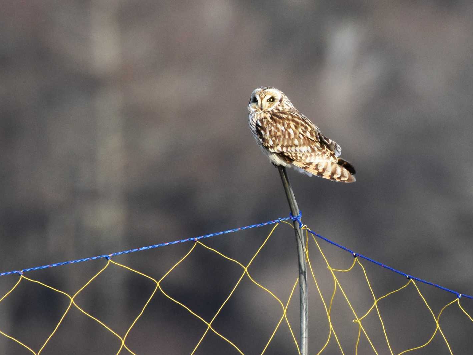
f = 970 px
- The owl near column 293, row 138 is less than 1.7 m from camera, true?
- no
- The surface at column 310, row 148 is less than 6 m from camera, true?
- yes
- The surface at column 295, row 160 is less than 5.3 m from camera, true?
- yes
